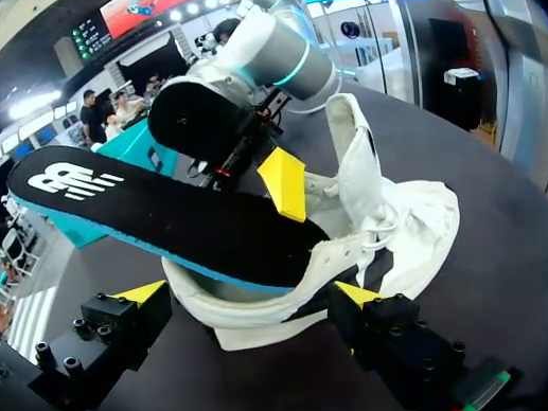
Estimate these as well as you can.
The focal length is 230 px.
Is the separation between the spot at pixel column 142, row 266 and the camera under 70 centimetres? Yes.
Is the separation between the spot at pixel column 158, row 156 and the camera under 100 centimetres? Yes.
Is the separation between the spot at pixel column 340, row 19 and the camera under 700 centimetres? Yes.
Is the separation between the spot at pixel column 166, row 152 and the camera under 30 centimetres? No.
